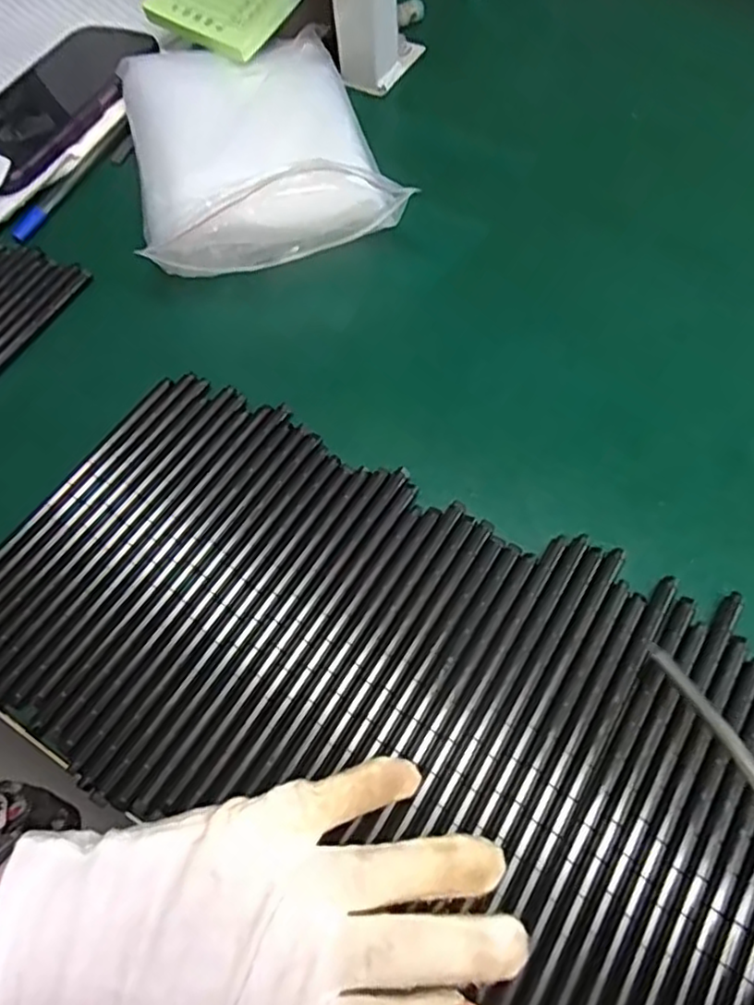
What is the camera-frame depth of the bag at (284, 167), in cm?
41.3
